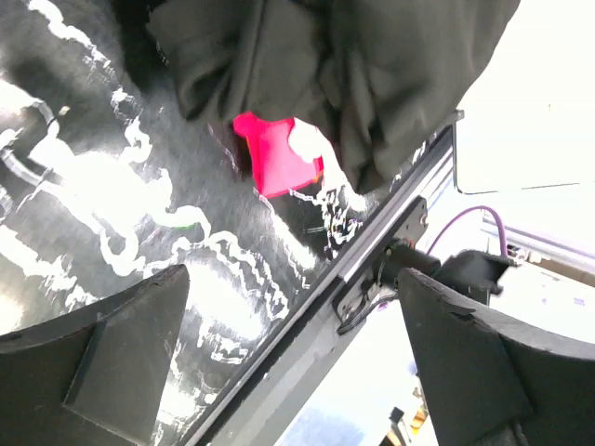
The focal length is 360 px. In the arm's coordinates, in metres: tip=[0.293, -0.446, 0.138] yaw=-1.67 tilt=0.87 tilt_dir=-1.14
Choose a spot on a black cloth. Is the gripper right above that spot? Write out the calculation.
Black cloth: pixel (375, 72)
Where the gripper would land: (153, 192)
Gap right in the image ≈ 0.092 m
Gap up in the image ≈ 0.072 m
Image right, in the arm's axes = (cos(yaw), sin(yaw)) = (cos(-1.67), sin(-1.67)) = (-0.099, -0.995)
Image up, in the arm's axes = (-sin(yaw), cos(yaw)) = (0.995, -0.099)
Move = gap right × image right + gap up × image up = 0.092 × (-0.099, -0.995) + 0.072 × (0.995, -0.099) = (0.063, -0.099) m
Target = tip + move = (0.293, -0.446) + (0.063, -0.099) = (0.356, -0.545) m
Length of the move = √(0.063² + (-0.099)²) = 0.117 m
Lined up (within 0.02 m)? 0.117 ≥ 0.02, so no
